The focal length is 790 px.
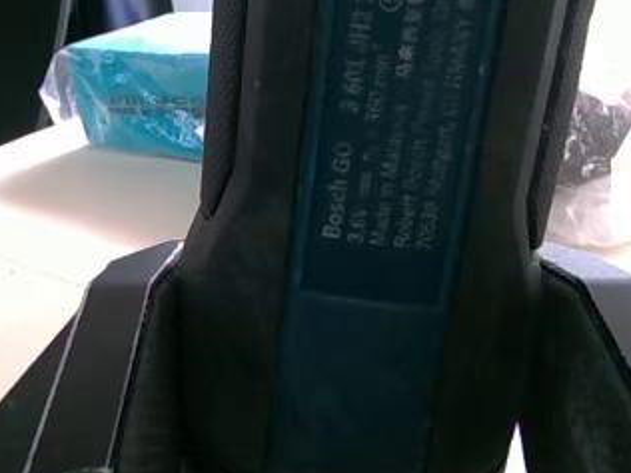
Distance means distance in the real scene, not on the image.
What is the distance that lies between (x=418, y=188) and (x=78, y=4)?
1073 mm

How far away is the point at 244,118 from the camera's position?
6.9 cm

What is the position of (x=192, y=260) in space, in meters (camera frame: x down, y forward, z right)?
(0.002, 0.078, -0.012)

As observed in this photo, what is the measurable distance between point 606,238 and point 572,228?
0.71 inches

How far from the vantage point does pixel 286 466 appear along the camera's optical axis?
0.077m

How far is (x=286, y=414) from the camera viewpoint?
7.5cm

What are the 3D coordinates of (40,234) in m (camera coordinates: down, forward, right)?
(-0.001, 0.485, -0.175)

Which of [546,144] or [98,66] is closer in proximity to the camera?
[546,144]

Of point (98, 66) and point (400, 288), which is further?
point (98, 66)

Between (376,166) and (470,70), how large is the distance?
11 millimetres

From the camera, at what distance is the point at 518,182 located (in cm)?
6.9

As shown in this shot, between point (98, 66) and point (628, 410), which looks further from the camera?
point (98, 66)

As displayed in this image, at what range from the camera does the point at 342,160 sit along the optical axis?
0.067m

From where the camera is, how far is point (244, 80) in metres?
0.068

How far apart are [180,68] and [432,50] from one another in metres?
0.497

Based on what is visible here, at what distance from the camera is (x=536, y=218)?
73mm

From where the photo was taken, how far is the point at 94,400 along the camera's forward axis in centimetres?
6.3

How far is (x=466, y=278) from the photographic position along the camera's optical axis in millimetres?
71

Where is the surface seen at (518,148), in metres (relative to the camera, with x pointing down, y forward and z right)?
(-0.008, 0.068, 0.017)

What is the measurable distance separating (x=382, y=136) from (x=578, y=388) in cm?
2.9
